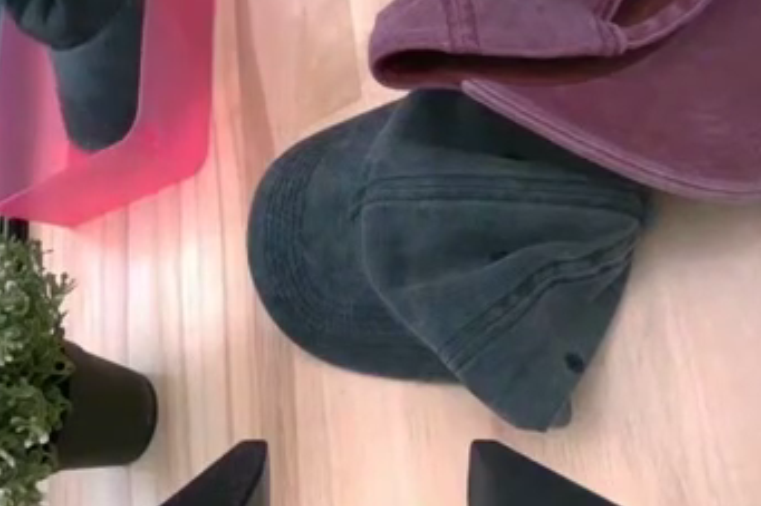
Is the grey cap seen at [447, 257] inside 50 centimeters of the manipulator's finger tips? yes
